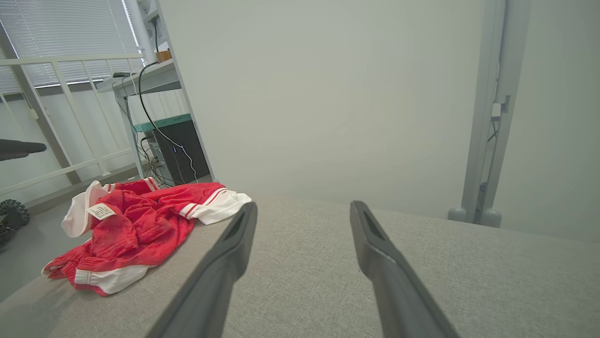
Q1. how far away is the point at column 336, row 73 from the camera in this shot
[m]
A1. 0.587m.

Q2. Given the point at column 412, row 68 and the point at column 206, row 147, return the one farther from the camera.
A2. The point at column 206, row 147.

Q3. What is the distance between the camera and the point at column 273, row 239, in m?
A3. 0.332m.

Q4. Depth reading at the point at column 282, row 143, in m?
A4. 0.774m.

